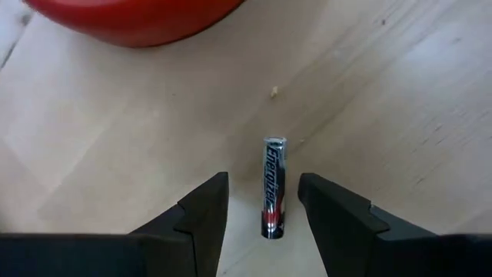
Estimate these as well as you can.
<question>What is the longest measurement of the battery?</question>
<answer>around 4.5 centimeters</answer>
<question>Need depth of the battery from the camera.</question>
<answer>around 10.5 centimeters</answer>
